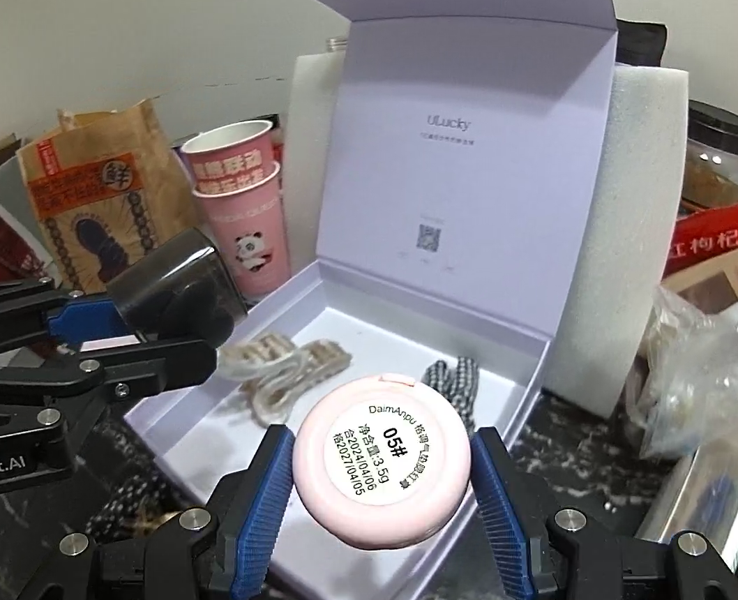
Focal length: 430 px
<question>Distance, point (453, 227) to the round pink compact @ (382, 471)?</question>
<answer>They're about 0.236 metres apart.</answer>
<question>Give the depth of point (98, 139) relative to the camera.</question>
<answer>About 0.318 metres.</answer>
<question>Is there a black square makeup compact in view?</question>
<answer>no</answer>
